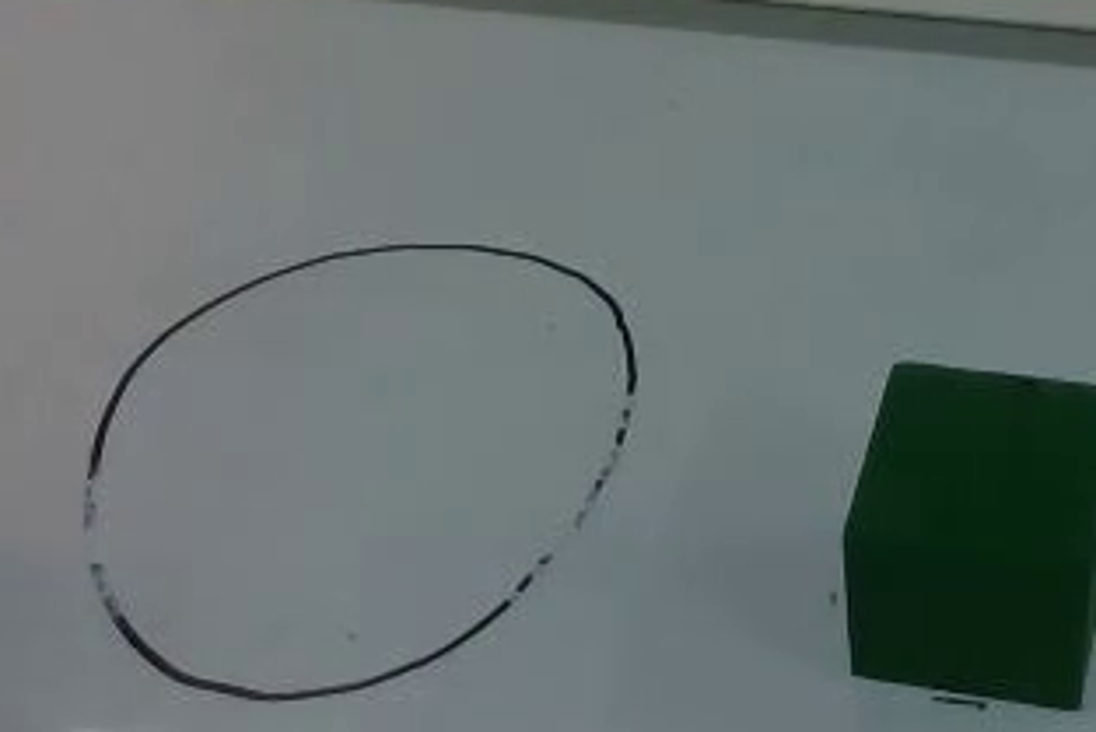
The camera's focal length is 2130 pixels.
Input: Which way, right or left in the camera view, would the green cube at x=985, y=530 need to slide to close the horizontal gap with the circle?
Output: left
Input: Taking x as the pixel column, increasing rightward, which object would argmax over x return: the green cube at x=985, y=530 or the circle?
Output: the green cube
Input: A snug case is made for the green cube at x=985, y=530 and another for the circle. Which case should the gripper reach for to store the circle, the bigger box or the smaller box?
Output: the bigger box
Input: To fill a windowsill from end to end, which would you need a greater number of, the green cube at x=985, y=530 or the circle?
Output: the green cube
